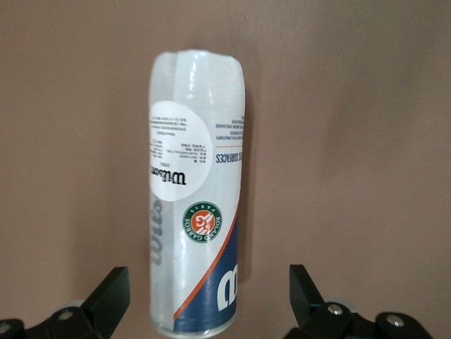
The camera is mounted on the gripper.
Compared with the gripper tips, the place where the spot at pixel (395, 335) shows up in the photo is lower.
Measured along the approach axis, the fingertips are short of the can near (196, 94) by 2.7 cm.
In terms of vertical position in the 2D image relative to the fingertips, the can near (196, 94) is further up.
